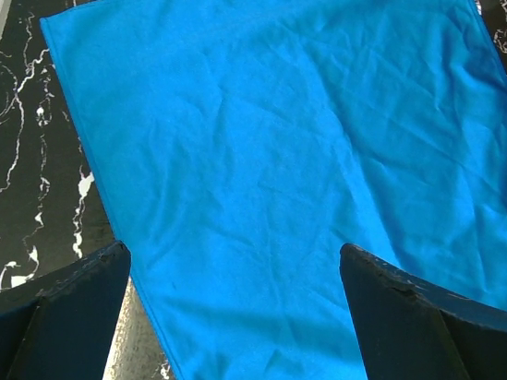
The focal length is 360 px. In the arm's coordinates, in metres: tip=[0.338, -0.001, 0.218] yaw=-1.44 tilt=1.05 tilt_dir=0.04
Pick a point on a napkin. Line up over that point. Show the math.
Napkin: pixel (268, 166)
Where the gripper would land: (205, 262)
Error right in the picture ≈ 0.061 m
Error up in the picture ≈ 0.099 m
Picture right, in the arm's axes = (cos(yaw), sin(yaw)) = (cos(-1.44), sin(-1.44)) = (0.130, -0.991)
Picture up, in the arm's axes = (-sin(yaw), cos(yaw)) = (0.991, 0.130)
Move = error right × picture right + error up × picture up = 0.061 × (0.130, -0.991) + 0.099 × (0.991, 0.130) = (0.106, -0.048) m
Target = tip + move = (0.338, -0.001) + (0.106, -0.048) = (0.444, -0.049) m
Distance to move = √(0.106² + (-0.048)²) = 0.116 m
Lined up before the move (within 0.02 m)? 0.116 ≥ 0.02, so no
